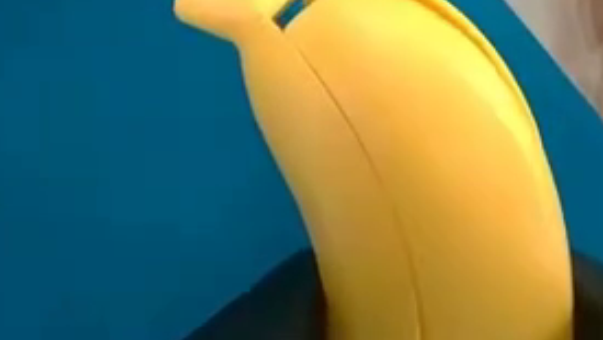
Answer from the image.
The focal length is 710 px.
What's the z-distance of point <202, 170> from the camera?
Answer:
17.2cm
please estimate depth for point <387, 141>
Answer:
8.3cm
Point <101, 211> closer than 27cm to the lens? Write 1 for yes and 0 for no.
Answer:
1
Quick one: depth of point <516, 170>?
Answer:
8.4cm
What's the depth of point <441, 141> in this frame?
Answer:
8.3cm
